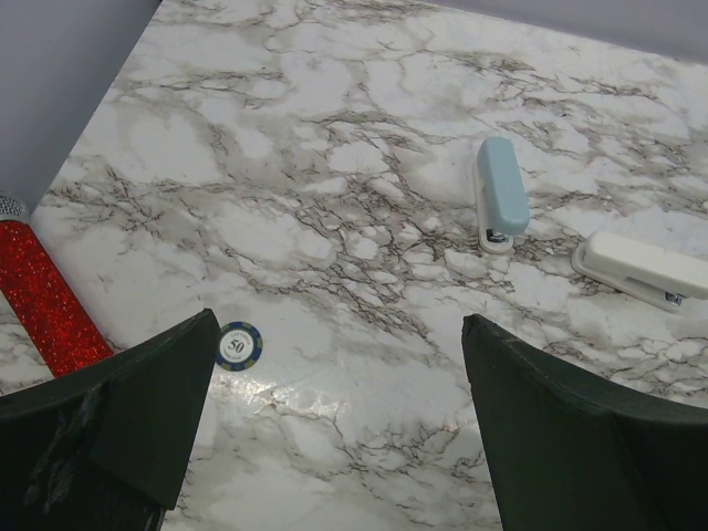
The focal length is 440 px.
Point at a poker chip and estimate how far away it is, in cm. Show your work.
Pixel: (241, 342)
Opposite edges: (236, 370), (245, 322)
Size in pixels = √((245 - 236)² + (370 - 322)²) = 49 px
Actual size ≈ 3.8 cm
Distance = focal length · actual size / size in pixels = 440 · 3.8 / 49 = 34.1 cm
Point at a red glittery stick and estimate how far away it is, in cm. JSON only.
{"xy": [60, 326], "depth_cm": 31.0}
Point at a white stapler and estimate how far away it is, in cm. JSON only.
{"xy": [657, 276], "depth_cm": 34.9}
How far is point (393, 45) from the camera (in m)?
0.49
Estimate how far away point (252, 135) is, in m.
0.43
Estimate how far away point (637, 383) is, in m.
0.35
